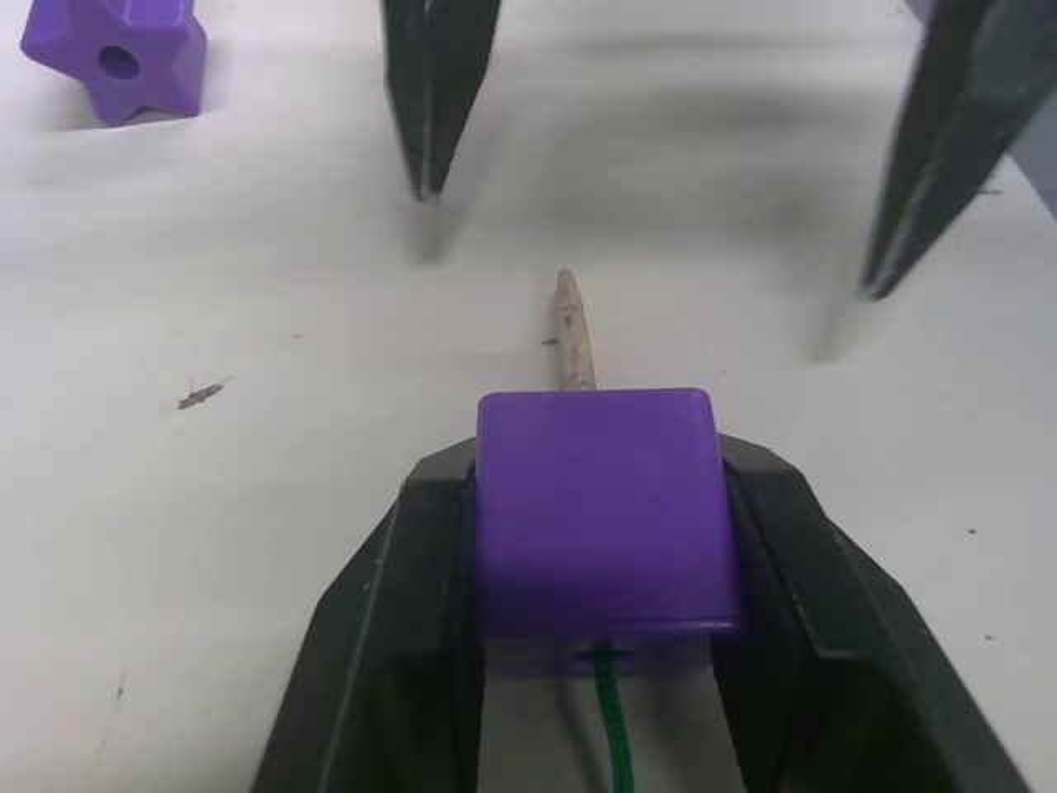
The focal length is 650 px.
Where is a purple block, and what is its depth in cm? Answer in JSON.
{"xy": [603, 509], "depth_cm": 7.1}
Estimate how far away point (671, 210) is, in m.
0.13
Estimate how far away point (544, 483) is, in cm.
7.3
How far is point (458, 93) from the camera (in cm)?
11.0
